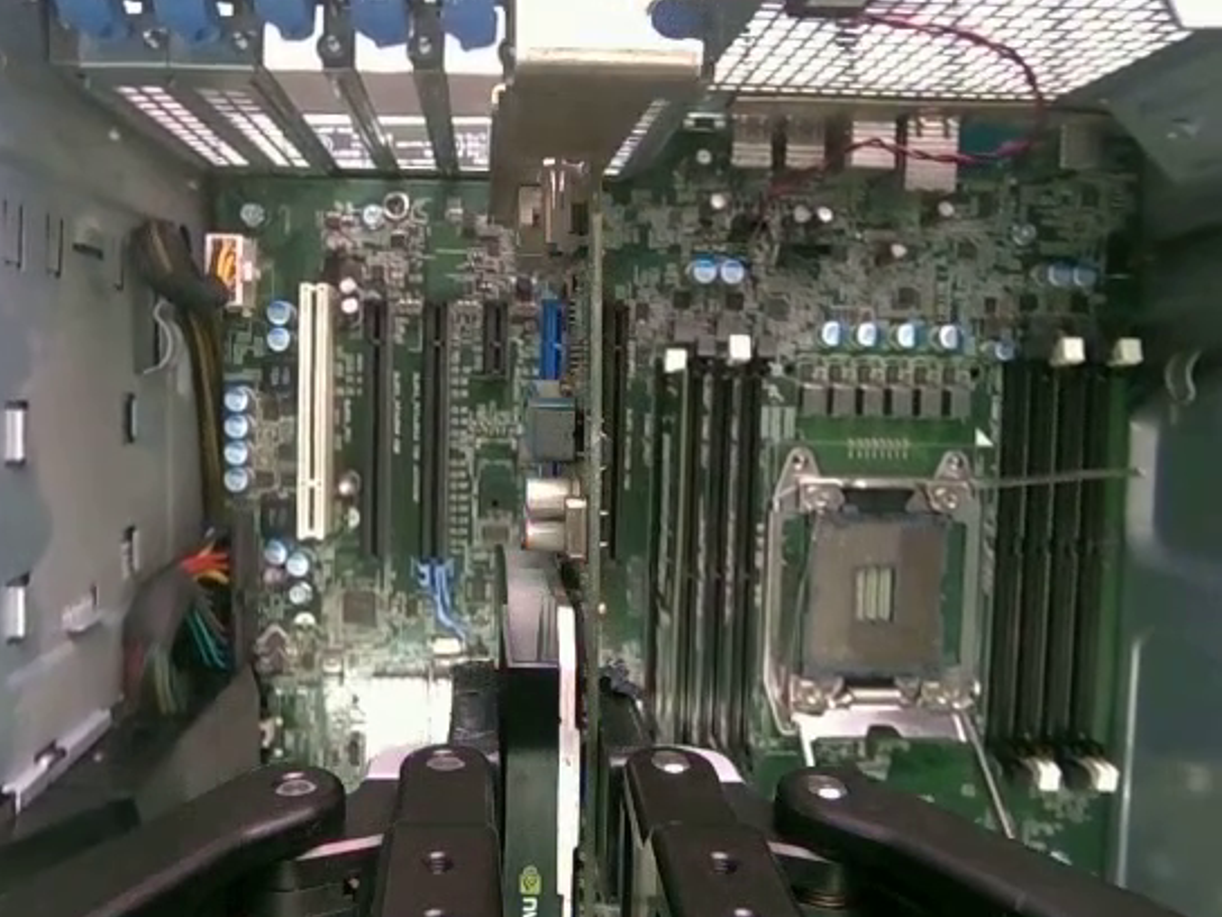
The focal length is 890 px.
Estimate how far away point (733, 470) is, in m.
0.311
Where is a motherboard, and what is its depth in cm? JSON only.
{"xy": [834, 479], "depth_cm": 30.9}
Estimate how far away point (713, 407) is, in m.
0.309
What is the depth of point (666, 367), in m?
0.291
